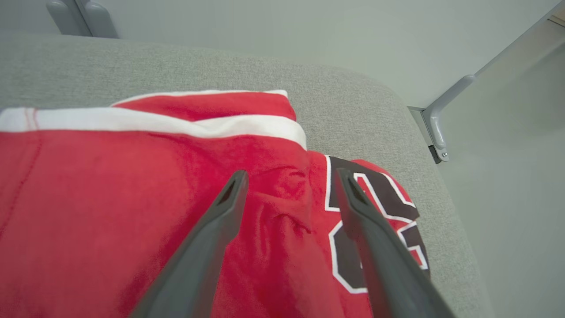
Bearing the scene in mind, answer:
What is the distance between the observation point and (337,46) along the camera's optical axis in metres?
0.531

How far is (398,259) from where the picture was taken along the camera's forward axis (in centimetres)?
6.4

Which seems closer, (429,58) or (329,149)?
(329,149)

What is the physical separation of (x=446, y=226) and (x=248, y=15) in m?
0.492

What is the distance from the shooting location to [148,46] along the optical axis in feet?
0.716

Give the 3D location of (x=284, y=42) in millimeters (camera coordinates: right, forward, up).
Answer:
(1, 510, 271)

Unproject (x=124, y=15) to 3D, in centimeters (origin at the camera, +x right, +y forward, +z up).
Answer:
(-31.9, 41.9, 28.6)

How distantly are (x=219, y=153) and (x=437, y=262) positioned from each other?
20.9cm

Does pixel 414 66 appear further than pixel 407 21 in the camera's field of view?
Yes

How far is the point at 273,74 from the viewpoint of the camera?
0.248 m

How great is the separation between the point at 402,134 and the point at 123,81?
29.8cm

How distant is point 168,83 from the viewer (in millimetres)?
198

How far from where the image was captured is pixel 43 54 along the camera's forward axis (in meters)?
0.181

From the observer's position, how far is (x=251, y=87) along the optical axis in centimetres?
22.4

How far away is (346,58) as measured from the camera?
56.4 cm

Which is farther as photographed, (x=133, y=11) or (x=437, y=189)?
(x=133, y=11)

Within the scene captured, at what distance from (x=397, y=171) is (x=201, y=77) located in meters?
0.222
